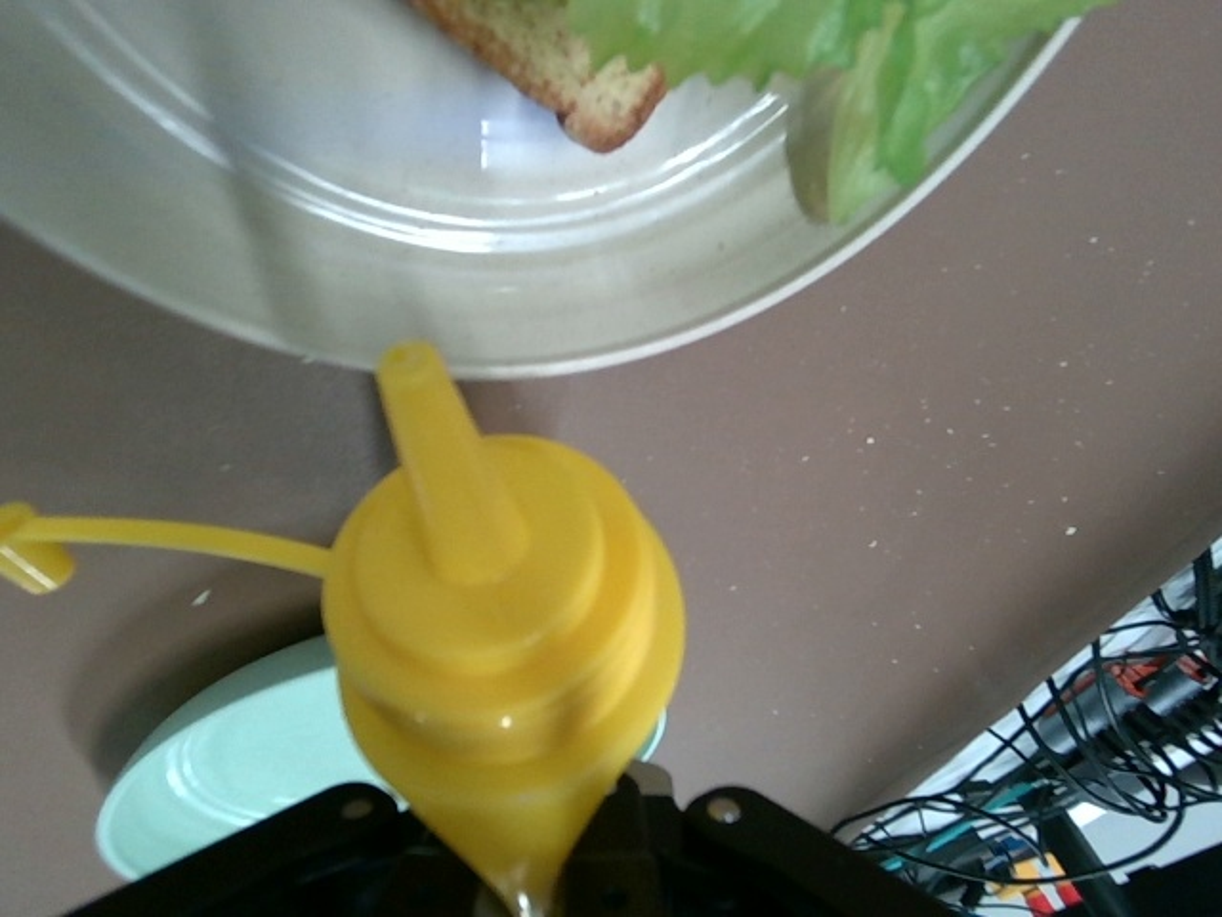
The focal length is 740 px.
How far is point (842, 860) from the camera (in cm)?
9.8
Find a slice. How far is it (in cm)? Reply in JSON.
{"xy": [524, 39], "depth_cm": 11.3}
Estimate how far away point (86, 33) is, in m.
0.11
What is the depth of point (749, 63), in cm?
8.5
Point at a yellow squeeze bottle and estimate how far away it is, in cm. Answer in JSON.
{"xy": [503, 602], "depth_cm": 10.1}
